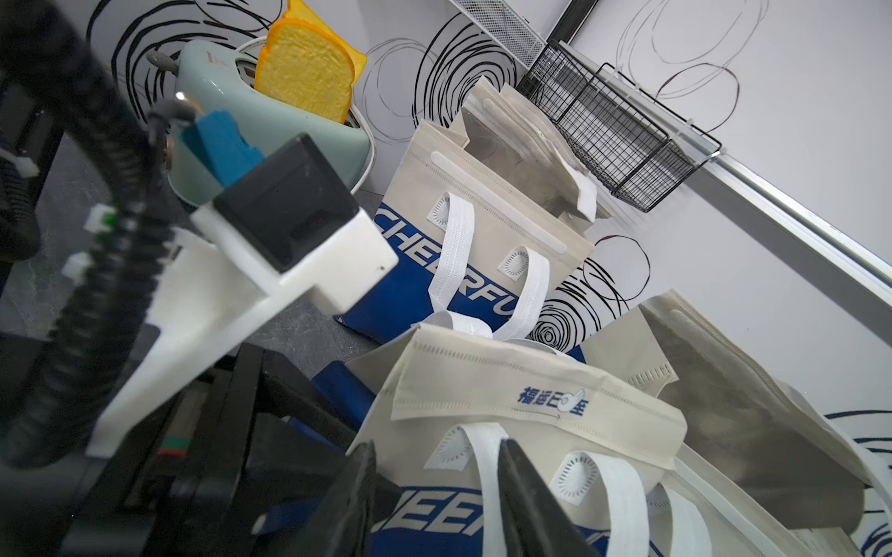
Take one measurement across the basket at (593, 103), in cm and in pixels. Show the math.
Physical size ≈ 34.6 cm
Edges: (528, 71), (683, 180)
Size in the image = sqrt((683 - 528)^2 + (180 - 71)^2) = 189 px
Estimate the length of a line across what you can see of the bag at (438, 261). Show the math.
Physical size ≈ 18.1 cm
Edges: (375, 215), (531, 329)
Size in the image = sqrt((531 - 375)^2 + (329 - 215)^2) = 193 px
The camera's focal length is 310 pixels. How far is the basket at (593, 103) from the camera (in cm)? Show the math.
Depth = focal length * physical size / size in the image = 310 * 34.6 / 189 = 56.8 cm
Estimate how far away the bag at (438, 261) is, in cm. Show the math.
Depth = focal length * physical size / size in the image = 310 * 18.1 / 193 = 29.1 cm
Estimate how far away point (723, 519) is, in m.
0.206
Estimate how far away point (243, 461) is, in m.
0.089
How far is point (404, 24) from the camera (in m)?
0.552
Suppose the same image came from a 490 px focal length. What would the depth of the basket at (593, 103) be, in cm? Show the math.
Depth = focal length * physical size / size in the image = 490 * 34.6 / 189 = 89.7 cm
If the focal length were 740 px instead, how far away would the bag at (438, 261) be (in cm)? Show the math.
Depth = focal length * physical size / size in the image = 740 * 18.1 / 193 = 69.4 cm
